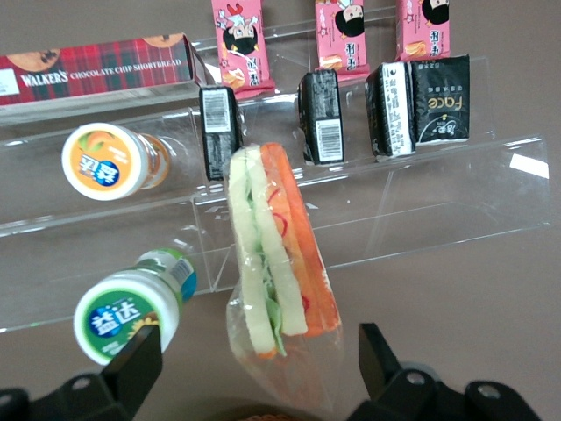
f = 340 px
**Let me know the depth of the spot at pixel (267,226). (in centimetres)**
about 21.1 centimetres

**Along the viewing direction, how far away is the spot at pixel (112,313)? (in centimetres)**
about 18.7 centimetres

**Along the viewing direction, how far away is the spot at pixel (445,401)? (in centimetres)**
about 9.3 centimetres

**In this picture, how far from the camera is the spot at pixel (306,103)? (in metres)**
about 0.271 metres

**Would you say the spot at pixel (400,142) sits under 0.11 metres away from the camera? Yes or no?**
no

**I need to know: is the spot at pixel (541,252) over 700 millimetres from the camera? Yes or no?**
no

